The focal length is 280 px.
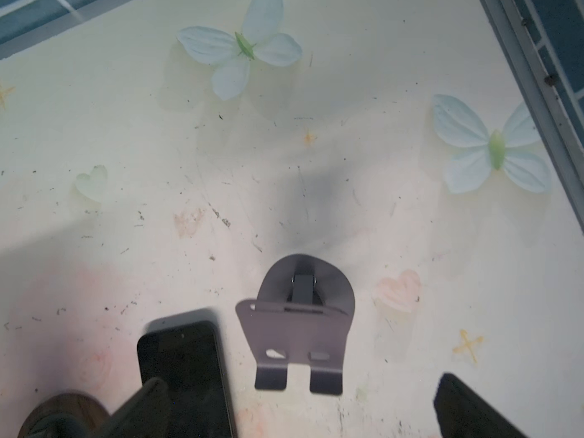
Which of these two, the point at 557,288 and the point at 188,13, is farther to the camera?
the point at 188,13

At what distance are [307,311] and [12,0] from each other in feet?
1.326

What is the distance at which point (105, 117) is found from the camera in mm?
282

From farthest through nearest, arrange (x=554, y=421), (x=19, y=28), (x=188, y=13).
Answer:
(x=19, y=28), (x=188, y=13), (x=554, y=421)

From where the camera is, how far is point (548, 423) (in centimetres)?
21.5

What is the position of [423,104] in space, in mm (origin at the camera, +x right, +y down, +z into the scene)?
(117, -94, 252)

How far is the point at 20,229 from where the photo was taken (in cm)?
27.8

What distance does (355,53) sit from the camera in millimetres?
264

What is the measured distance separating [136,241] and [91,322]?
0.264 ft

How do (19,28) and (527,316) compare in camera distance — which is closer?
(527,316)

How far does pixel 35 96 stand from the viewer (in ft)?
0.959

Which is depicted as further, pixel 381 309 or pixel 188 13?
pixel 188 13

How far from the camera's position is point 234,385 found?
9.53 inches

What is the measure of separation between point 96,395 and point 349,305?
0.240 meters

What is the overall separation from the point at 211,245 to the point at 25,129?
223 millimetres

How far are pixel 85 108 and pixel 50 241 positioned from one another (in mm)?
124

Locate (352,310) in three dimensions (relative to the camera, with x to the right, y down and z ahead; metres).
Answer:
(0.052, 0.074, 0.239)

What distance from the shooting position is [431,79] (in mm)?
254

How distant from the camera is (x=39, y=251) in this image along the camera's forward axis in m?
0.274

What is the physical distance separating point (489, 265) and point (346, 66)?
20.5 cm

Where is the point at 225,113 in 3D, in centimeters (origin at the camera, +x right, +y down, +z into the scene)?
(-6.2, -9.2, 27.0)

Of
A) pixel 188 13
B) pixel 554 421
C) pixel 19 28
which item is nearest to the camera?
pixel 554 421

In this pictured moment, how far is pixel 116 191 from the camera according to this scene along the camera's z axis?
0.272m
